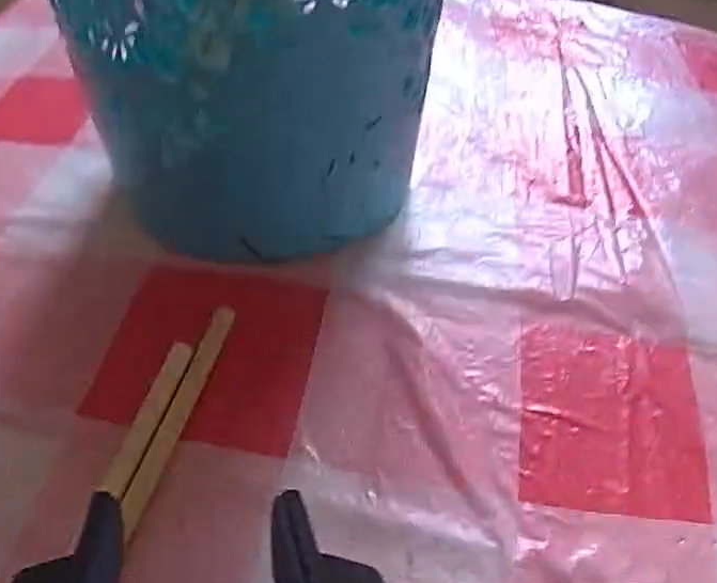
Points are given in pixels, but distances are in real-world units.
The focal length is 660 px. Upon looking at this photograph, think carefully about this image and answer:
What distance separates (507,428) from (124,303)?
0.110m

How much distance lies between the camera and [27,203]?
0.681ft

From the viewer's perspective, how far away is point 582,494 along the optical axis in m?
0.146

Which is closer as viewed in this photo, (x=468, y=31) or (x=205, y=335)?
(x=205, y=335)

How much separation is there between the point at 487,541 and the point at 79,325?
0.122 metres

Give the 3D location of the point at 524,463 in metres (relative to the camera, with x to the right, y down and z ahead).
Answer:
(0.041, 0.040, 0.152)

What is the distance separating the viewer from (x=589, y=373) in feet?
0.563

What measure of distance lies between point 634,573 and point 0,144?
262 mm

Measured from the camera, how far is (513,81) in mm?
279

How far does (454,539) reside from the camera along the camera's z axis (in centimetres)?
13.7

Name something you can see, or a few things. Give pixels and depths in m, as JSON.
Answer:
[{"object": "red-and-white checked tablecloth", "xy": [675, 301], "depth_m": 0.192}]

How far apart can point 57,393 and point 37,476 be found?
0.99 inches

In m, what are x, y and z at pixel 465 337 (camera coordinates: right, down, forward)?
(0.029, 0.012, 0.177)

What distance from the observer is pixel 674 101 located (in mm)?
282

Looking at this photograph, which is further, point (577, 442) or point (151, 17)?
point (577, 442)

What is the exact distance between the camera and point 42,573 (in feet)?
0.273

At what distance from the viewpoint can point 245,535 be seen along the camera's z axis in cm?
13.4

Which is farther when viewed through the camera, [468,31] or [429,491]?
[468,31]
